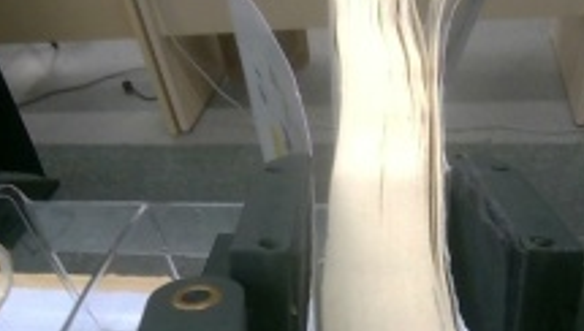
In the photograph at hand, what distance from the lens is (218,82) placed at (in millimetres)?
2012

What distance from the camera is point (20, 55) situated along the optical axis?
2.559m

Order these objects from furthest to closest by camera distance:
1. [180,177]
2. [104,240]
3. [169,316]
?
1. [180,177]
2. [104,240]
3. [169,316]

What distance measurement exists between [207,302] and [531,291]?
0.131ft

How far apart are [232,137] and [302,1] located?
1.597ft

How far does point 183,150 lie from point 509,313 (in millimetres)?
1752

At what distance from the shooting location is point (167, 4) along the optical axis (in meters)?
1.614

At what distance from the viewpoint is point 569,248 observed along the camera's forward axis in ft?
0.233

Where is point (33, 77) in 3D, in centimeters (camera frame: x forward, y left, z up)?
(236.2, 100.2, 34.5)

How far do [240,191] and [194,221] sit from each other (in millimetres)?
1264

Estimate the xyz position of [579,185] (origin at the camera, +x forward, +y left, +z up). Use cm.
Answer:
(140.8, -70.8, -5.0)

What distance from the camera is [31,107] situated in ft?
7.129

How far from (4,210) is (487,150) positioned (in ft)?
4.638

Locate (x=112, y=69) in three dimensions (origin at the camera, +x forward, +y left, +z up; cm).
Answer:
(231.0, 68.4, 37.1)

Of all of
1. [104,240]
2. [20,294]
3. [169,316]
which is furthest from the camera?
[20,294]

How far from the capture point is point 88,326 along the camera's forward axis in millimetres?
432

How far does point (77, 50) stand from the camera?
2502 mm

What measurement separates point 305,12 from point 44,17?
761mm

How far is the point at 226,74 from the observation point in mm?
2056

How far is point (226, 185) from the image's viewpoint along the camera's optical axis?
1620 millimetres

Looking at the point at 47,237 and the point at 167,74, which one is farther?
the point at 167,74

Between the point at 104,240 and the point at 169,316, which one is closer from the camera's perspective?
the point at 169,316

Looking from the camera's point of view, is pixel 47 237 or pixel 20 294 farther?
pixel 20 294
